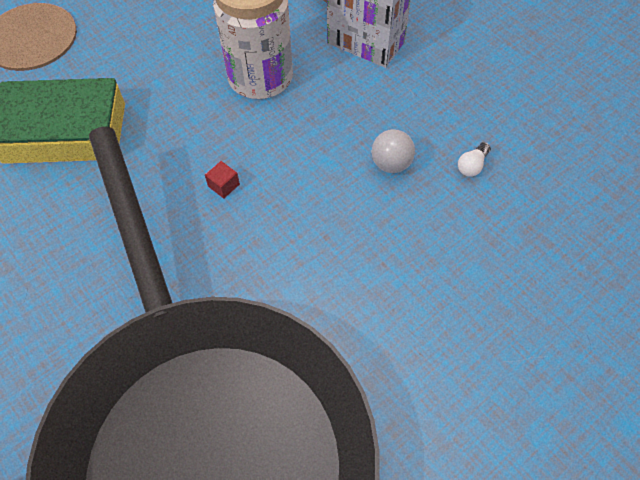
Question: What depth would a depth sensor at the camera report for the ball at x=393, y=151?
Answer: roughly 57.7 centimetres

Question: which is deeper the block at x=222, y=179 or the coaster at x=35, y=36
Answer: the coaster

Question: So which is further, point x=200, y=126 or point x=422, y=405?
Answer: point x=200, y=126

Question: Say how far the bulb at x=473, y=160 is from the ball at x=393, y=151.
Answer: roughly 7.5 centimetres

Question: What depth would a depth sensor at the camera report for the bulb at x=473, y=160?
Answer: roughly 58.8 centimetres

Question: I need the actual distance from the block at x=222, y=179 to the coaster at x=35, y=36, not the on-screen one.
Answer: roughly 29.8 centimetres

